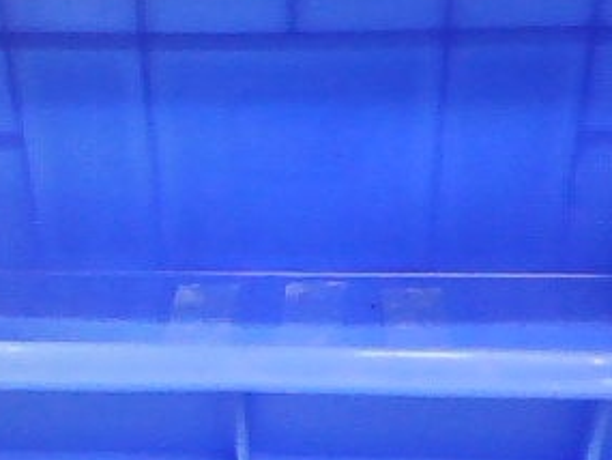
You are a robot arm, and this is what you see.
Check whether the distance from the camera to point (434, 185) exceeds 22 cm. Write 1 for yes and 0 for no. 1
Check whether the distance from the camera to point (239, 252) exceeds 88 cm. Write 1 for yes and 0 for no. 0
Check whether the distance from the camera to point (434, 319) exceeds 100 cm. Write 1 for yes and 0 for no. 0
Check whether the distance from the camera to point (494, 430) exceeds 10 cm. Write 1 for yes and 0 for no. 1
